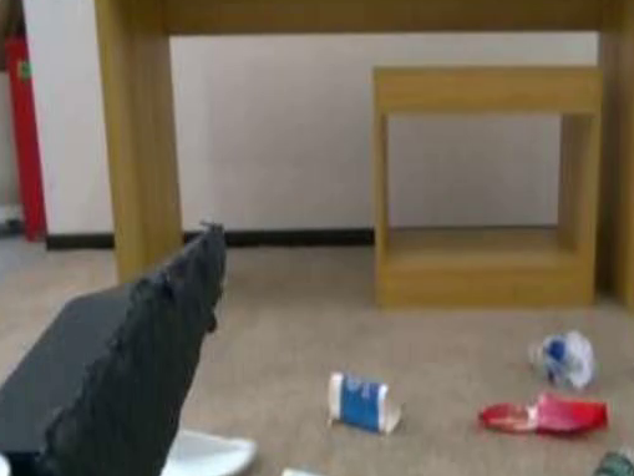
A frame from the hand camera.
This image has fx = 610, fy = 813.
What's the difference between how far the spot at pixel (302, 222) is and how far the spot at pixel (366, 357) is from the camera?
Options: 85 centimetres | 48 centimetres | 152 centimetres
85 centimetres

